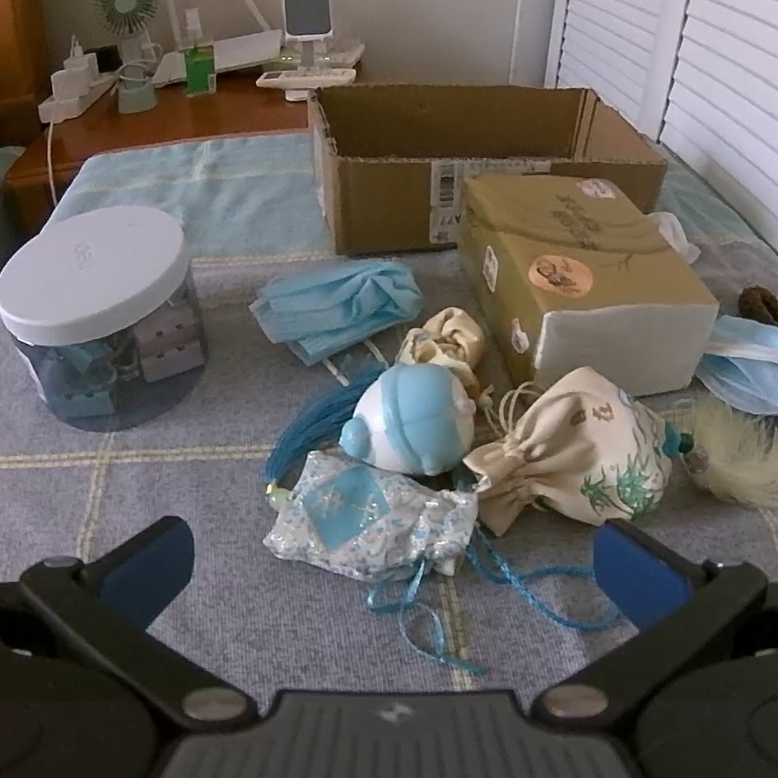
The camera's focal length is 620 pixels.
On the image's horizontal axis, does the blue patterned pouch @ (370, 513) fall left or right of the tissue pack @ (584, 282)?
left
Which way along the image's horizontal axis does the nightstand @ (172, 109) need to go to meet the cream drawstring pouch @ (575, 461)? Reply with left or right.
right
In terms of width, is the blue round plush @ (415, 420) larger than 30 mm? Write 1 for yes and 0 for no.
1
